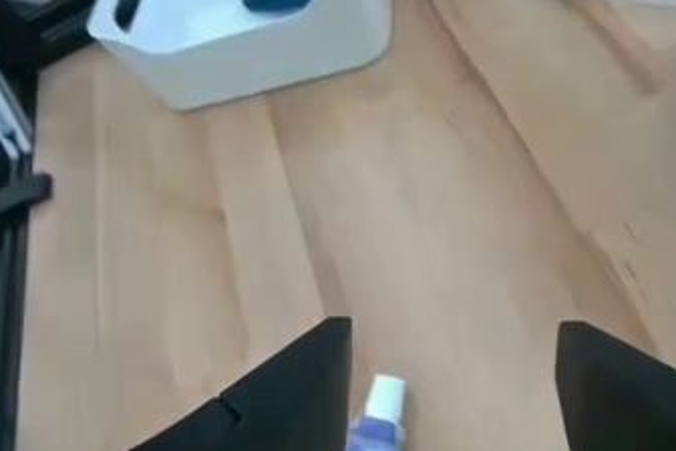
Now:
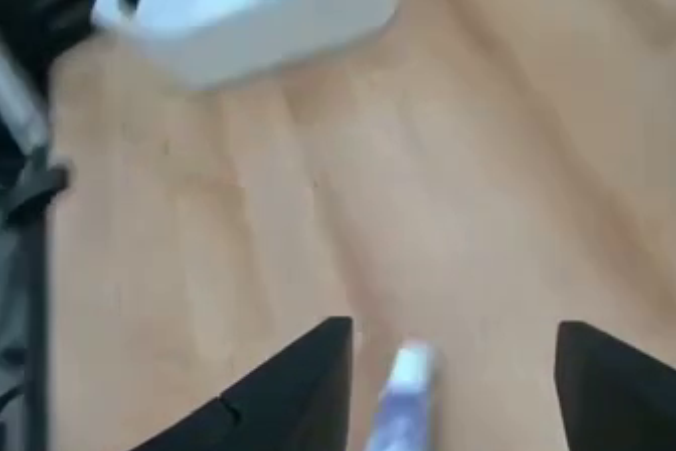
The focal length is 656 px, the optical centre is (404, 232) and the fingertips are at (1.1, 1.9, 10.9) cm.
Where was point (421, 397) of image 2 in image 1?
[394, 428]
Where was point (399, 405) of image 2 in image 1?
[370, 437]
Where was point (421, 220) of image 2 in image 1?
[403, 249]
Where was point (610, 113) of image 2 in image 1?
[591, 155]
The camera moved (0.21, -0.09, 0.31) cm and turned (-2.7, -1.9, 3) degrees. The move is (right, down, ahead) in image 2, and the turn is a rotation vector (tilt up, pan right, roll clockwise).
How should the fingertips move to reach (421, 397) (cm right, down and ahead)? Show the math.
Match in image 1: (394, 428)
Lens distortion: small
Without the rotation = (394, 428) rotated by (2.7, 1.9, -3) degrees = (425, 395)
Parallax in x = 425 - 421 = 4 px, too small to triangulate
Depth by eye ≈ 28.3 cm
Right of the camera = (x - centre x) * depth / focal length = (421 - 404) * 28.3 / 656 = 0.7 cm
Down from the camera = (y - centre y) * depth / focal length = (397 - 232) * 28.3 / 656 = 7.1 cm
Offset = (right, down, depth) - fingertips = (0.7, 7.1, 28.3) - (1.1, 1.9, 10.9) = (-0.4, 5.2, 17.4) cm
Is that point where the fingertips would close? no
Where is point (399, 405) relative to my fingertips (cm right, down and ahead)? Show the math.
Match in image 1: (370, 437)
Lens distortion: small
Without the rotation = (370, 437) rotated by (2.7, 1.9, -3) degrees = (402, 404)
Parallax in x = 402 - 399 = 3 px, too small to triangulate
Depth by eye ≈ 28.2 cm
Right of the camera = (x - centre x) * depth / focal length = (399 - 404) * 28.2 / 656 = -0.2 cm
Down from the camera = (y - centre y) * depth / focal length = (405 - 232) * 28.2 / 656 = 7.4 cm
Offset = (right, down, depth) - fingertips = (-0.2, 7.4, 28.2) - (1.1, 1.9, 10.9) = (-1.3, 5.5, 17.3) cm
Is that point where the fingertips would close? no
